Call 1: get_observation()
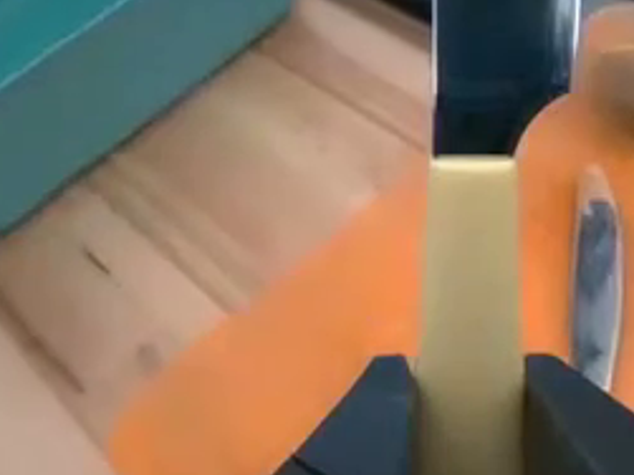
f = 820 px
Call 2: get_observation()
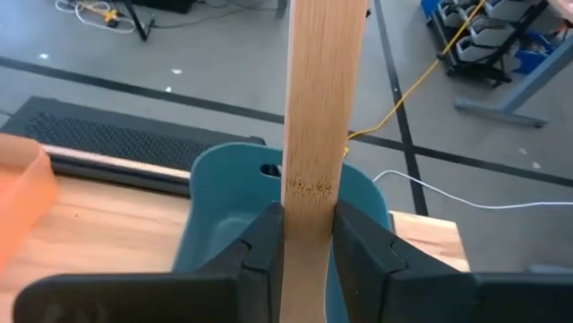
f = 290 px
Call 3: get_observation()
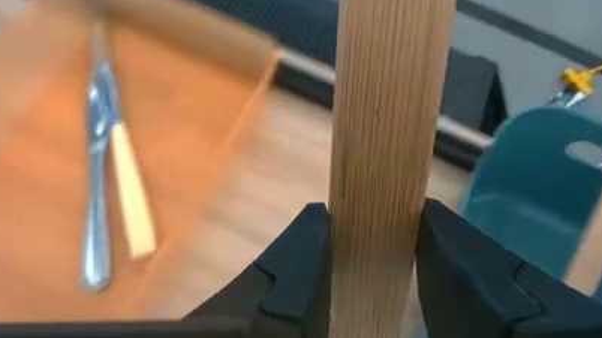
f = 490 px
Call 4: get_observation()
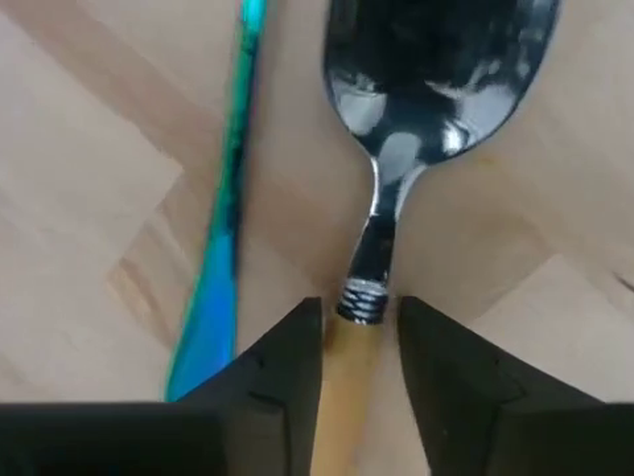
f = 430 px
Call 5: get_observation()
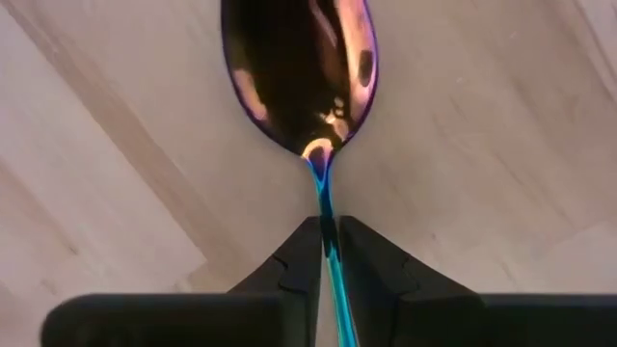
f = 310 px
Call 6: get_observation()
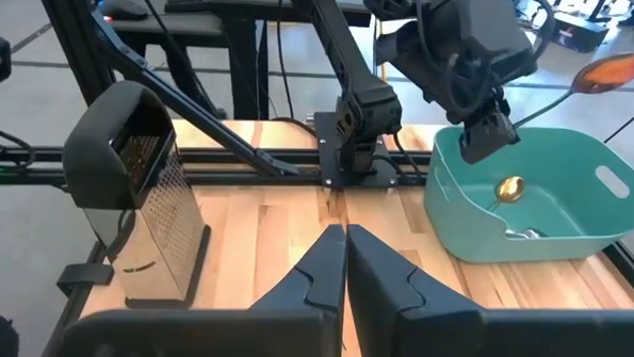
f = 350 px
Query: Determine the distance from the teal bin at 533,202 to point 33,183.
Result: 812 mm
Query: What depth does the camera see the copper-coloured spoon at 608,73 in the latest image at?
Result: 361 mm
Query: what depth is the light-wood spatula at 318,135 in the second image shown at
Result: 92 mm
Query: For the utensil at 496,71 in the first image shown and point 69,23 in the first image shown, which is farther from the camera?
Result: point 69,23 in the first image shown
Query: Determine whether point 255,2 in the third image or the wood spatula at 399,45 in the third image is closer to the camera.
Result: the wood spatula at 399,45 in the third image
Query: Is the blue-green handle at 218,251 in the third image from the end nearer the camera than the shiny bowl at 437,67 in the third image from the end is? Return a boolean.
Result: false
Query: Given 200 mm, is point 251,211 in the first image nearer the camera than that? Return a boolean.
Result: false
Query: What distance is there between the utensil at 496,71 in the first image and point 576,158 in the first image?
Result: 268 mm
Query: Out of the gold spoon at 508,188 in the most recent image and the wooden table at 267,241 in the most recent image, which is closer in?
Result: the wooden table
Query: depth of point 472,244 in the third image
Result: 82 mm
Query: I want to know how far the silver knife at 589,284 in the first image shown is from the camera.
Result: 307 mm
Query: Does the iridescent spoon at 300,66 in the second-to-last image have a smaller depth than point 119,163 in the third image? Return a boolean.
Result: true
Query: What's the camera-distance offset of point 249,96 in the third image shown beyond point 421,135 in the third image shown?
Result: 336 mm
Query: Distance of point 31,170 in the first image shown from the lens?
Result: 377 mm
